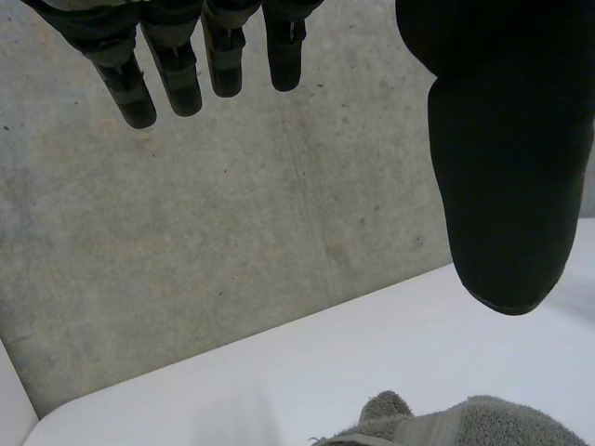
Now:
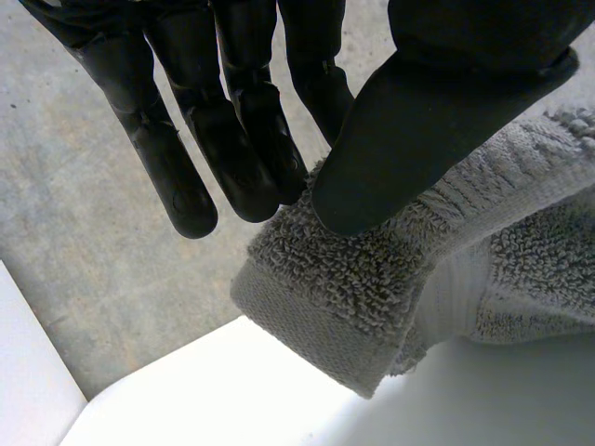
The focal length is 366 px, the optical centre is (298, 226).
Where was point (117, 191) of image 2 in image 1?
[98, 224]
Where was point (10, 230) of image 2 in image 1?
out of view
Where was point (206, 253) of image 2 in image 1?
[176, 292]
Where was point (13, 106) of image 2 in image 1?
[6, 128]
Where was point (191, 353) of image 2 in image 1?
[146, 388]
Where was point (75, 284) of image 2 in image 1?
[43, 306]
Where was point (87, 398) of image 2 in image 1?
[39, 415]
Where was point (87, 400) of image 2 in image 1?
[39, 417]
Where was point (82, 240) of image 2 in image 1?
[56, 265]
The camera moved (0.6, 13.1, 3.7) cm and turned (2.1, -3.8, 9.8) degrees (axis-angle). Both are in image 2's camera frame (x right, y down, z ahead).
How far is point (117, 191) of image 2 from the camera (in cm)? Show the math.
Same point in image 1: (98, 224)
Lens distortion: small
Corrected for the turn = (98, 224) rotated by (-2.1, 3.8, -9.8) degrees = (132, 268)
Parallax in y = 268 - 191 = 77 px
Pixels from centre = 268 - 226 = 42 px
Depth = (focal length * move down - pixels from centre * move ahead) / parallax = (366 * 13.1 - 42 * 3.7) / 77 = (4794.6 - 155.4) / 77 = 4639.2 / 77 = 60.2 cm
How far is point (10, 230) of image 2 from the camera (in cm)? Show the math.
Same point in image 1: out of view, so can't triangulate
Depth by eye ≈ 57.3 cm
